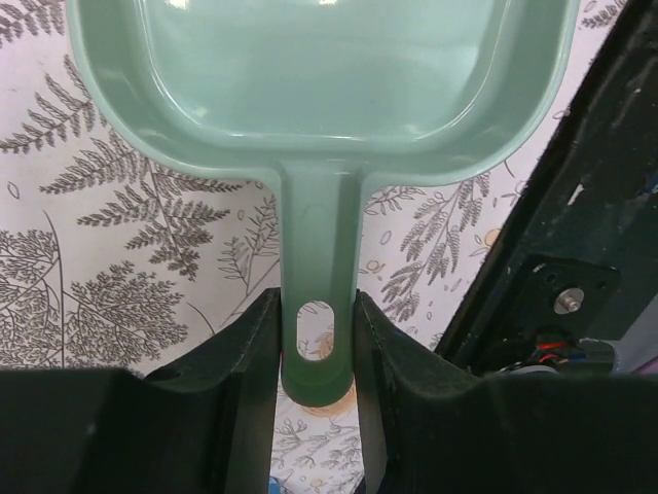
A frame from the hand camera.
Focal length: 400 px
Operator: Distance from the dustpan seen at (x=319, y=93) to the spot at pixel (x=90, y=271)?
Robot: Looks like 12.8 cm.
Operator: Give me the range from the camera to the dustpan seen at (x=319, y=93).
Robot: 13.4 cm from the camera.
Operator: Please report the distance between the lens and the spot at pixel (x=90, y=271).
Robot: It's about 17.9 cm away.
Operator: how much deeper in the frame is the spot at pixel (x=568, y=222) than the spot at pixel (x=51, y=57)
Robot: Just about 8.8 cm.
